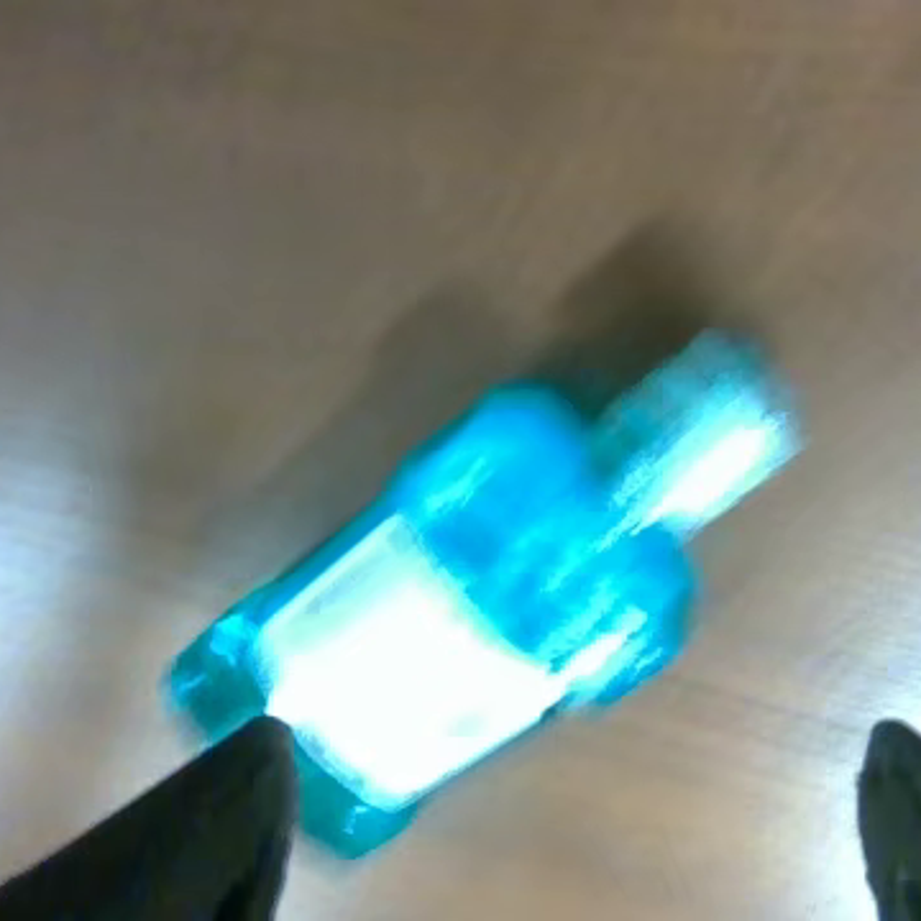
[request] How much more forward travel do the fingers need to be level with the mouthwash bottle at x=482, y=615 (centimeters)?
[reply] 7.0 cm
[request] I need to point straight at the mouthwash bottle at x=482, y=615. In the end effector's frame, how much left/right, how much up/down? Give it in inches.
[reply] left: 0.8 in, down: 1.2 in
